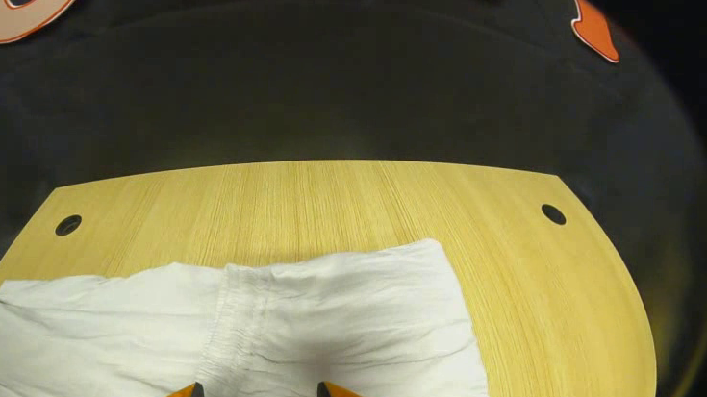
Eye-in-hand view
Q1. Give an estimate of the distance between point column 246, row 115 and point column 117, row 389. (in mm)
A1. approximately 436 millimeters

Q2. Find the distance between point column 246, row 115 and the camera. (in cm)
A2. approximately 43.3 centimeters

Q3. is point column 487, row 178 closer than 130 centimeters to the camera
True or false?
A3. true

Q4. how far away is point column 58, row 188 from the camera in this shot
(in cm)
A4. approximately 48.2 centimeters

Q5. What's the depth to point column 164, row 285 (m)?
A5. approximately 0.279 meters

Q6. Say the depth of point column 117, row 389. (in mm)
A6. approximately 163 millimeters

